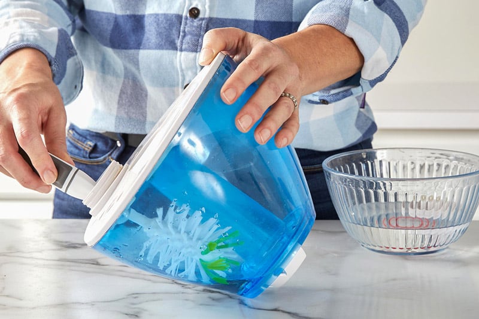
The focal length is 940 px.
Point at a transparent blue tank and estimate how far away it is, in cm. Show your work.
Location: (217, 204)
Edge pixels: (164, 276), (256, 84)
Apparent size = sqrt((256 - 164)^2 + (276 - 84)^2) = 213 px
Physical size: about 18.7 cm
Distance = focal length * physical size / apparent size = 940 * 18.7 / 213 = 82.5 cm
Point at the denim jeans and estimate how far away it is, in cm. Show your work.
Location: (108, 151)
Edge pixels: (75, 163), (369, 146)
Apparent size = sqrt((369 - 75)^2 + (163 - 146)^2) = 294 px
Physical size: about 41.1 cm
Distance = focal length * physical size / apparent size = 940 * 41.1 / 294 = 131.4 cm
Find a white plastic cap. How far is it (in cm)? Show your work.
Location: (290, 268)
Edge pixels: (274, 287), (303, 250)
Apparent size = sqrt((303 - 274)^2 + (287 - 250)^2) = 47 px
Physical size: about 4.4 cm
Distance = focal length * physical size / apparent size = 940 * 4.4 / 47 = 88.0 cm
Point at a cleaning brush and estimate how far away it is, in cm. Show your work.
Location: (188, 244)
Edge pixels: (128, 216), (240, 264)
Apparent size = sqrt((240 - 128)^2 + (264 - 216)^2) = 122 px
Physical size: about 10.8 cm
Distance = focal length * physical size / apparent size = 940 * 10.8 / 122 = 83.2 cm
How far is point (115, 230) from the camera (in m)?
0.81
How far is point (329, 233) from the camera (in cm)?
111.0
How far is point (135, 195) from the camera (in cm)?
78.8
